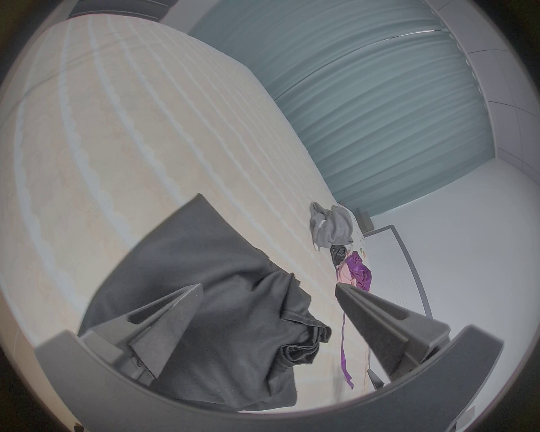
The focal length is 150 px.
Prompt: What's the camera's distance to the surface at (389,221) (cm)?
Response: 133.2 cm

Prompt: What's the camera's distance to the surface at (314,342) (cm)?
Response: 19.0 cm

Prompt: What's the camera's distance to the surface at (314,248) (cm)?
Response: 44.3 cm

